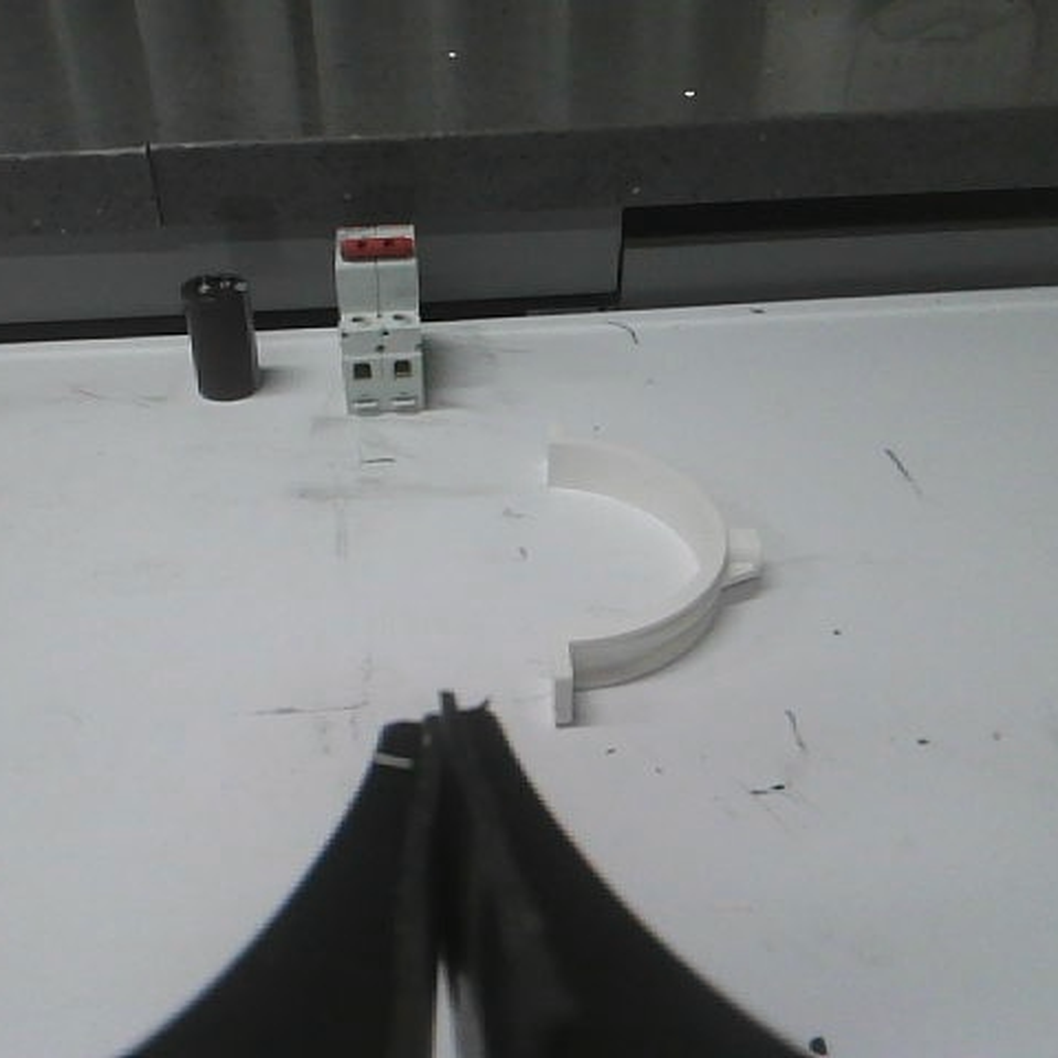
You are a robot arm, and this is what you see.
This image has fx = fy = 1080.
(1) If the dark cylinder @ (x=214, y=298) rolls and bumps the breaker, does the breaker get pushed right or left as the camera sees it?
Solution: right
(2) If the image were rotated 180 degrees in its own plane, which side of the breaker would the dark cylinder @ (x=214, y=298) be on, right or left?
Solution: right
